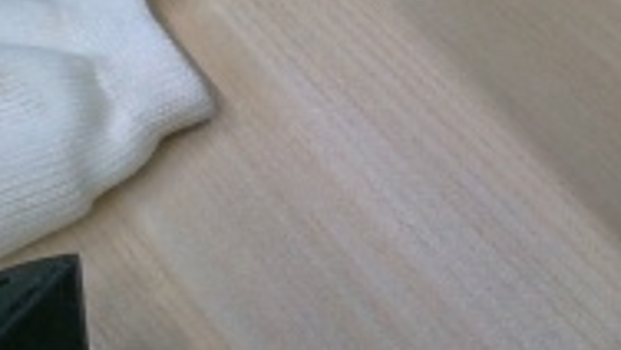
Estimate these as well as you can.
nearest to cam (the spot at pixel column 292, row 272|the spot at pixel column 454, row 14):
The spot at pixel column 292, row 272.
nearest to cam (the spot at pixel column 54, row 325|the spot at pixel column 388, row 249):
The spot at pixel column 54, row 325.
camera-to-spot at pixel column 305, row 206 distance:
11 cm.
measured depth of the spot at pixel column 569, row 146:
12 cm.
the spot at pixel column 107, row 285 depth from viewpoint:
11 cm.
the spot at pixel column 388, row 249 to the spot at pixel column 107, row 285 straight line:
4 cm.
